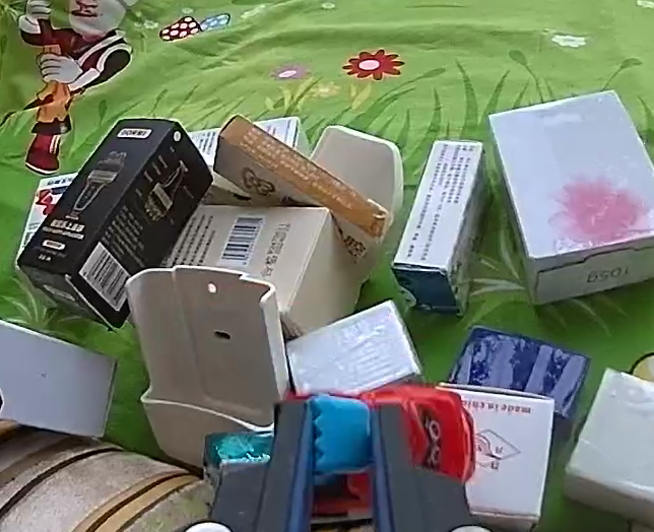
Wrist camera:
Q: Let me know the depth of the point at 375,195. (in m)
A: Approximately 0.265 meters.
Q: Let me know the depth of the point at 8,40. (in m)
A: Approximately 0.450 meters.
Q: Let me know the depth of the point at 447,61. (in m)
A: Approximately 0.371 meters.
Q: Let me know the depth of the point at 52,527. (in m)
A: Approximately 0.186 meters.
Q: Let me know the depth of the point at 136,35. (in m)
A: Approximately 0.497 meters.
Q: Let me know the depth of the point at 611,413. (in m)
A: Approximately 0.187 meters.
